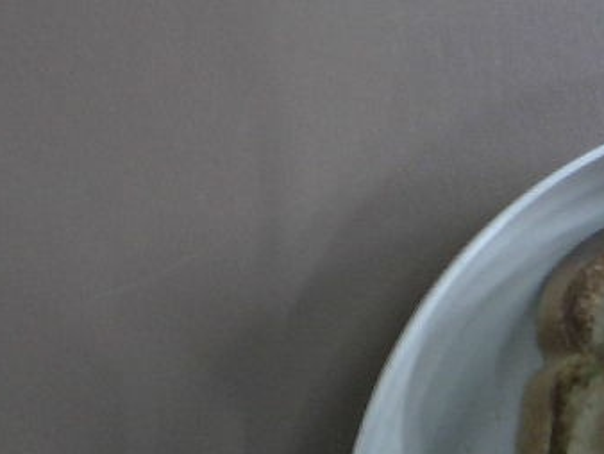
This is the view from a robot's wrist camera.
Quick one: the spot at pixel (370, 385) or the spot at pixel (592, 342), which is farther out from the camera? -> spot at pixel (370, 385)
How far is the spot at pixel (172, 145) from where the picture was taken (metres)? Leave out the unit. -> 0.188
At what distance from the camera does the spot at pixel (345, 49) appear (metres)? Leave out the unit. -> 0.194
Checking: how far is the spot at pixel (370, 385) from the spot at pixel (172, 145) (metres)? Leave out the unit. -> 0.072
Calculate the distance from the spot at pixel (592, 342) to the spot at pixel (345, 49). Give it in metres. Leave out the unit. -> 0.084
